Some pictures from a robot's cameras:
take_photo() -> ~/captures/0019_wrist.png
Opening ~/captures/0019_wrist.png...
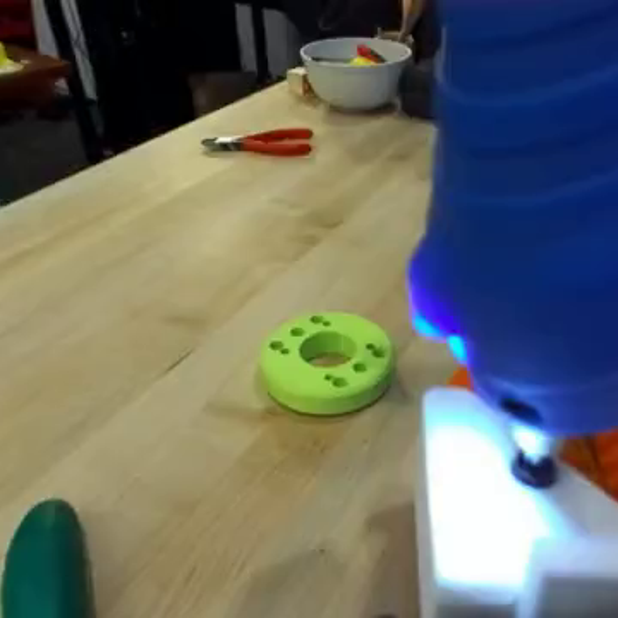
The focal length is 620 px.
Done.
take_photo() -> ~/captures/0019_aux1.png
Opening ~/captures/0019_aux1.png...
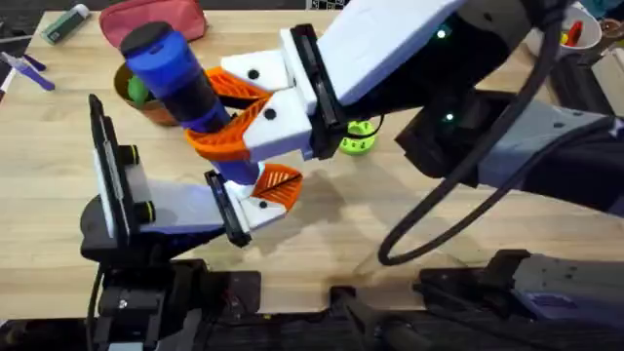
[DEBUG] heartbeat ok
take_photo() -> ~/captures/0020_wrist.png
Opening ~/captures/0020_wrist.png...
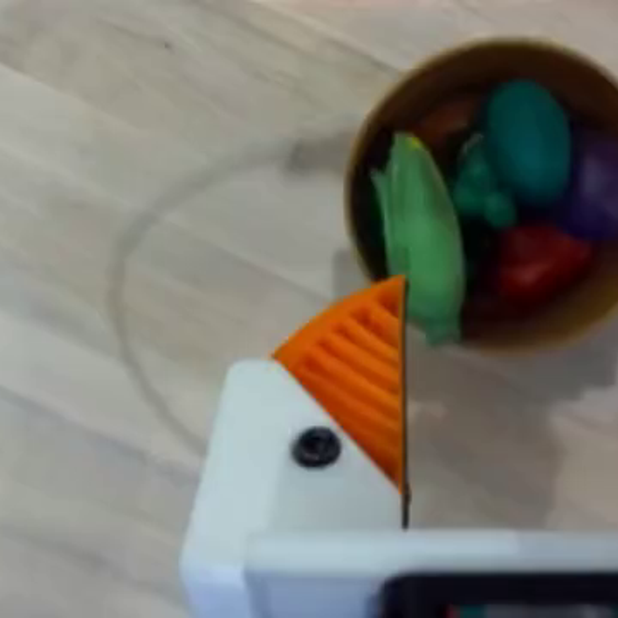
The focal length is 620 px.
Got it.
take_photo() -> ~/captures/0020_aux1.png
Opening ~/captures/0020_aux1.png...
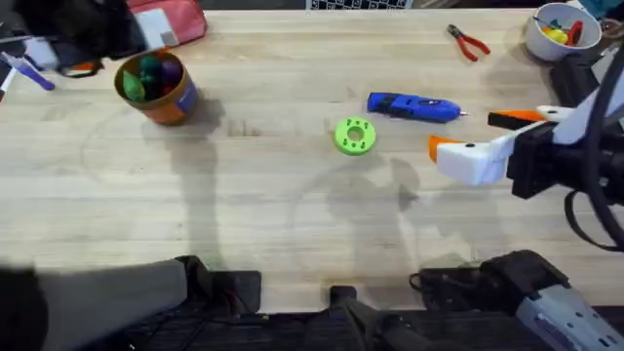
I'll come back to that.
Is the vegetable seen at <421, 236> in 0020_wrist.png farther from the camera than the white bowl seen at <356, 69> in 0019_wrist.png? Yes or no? no
